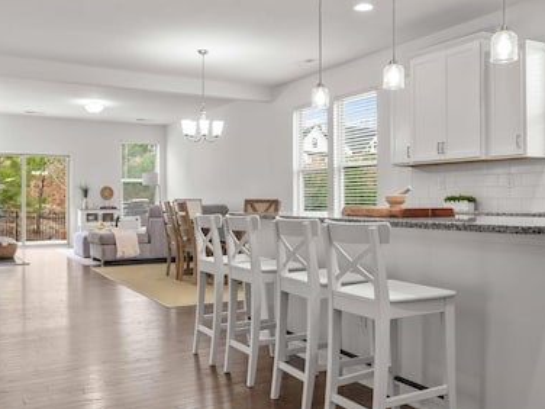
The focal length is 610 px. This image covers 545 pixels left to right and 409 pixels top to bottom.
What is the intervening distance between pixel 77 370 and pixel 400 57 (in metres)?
4.80

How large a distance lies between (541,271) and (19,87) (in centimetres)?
899

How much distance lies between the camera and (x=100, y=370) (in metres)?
3.89

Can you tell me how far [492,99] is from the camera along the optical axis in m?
5.22

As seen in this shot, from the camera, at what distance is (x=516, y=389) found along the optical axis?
101 inches

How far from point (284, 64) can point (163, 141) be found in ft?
23.3

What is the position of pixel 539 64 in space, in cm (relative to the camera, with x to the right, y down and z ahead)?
(227, -119, 505)

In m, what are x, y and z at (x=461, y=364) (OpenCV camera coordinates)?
(0.88, 0.74, 2.84)

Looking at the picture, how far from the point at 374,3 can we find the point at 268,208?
410 centimetres

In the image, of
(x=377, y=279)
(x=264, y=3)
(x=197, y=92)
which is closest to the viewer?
(x=377, y=279)

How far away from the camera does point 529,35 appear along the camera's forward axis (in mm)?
5265

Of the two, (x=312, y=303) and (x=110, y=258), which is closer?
(x=312, y=303)

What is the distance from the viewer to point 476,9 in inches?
217

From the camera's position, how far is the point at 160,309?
5.91 metres

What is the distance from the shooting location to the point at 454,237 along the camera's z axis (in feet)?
9.45

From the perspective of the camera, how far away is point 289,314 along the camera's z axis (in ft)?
13.8

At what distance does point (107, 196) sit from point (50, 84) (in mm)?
4466

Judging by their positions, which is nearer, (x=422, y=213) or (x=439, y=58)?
(x=422, y=213)

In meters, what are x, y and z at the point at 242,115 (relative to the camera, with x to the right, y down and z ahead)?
(-0.51, -1.55, 10.58)

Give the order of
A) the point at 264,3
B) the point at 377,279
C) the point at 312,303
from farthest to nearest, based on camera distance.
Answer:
the point at 264,3 → the point at 312,303 → the point at 377,279

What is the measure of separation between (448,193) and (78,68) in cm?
491

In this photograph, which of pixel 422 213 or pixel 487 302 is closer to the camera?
pixel 487 302

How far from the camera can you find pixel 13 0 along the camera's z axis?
5.37 meters
